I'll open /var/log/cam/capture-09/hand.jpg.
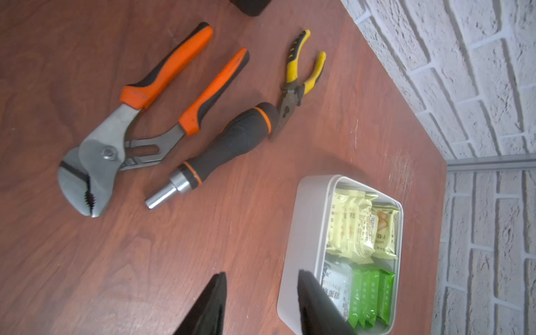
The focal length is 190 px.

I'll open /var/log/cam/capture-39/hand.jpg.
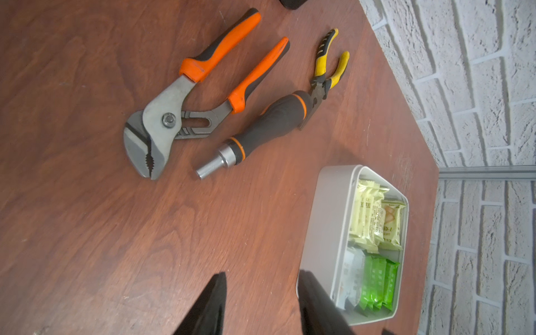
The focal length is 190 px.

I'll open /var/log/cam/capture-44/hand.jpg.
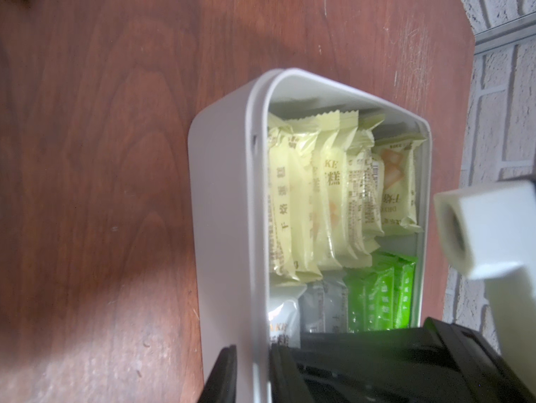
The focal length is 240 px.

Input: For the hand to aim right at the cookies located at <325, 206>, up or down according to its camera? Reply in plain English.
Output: Head up to aim at the cookies located at <325, 206>.
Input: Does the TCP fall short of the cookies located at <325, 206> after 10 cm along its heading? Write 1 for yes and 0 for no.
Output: 0
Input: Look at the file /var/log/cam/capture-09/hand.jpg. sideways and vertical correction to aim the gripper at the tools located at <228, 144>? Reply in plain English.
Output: Adjust 3 cm to the left and 3 cm up.
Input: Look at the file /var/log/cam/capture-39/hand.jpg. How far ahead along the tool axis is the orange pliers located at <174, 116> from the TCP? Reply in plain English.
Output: That'd be 9 cm.
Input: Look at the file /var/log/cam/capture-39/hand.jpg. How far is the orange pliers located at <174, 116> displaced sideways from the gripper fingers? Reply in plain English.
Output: Something like 7 cm to the left.
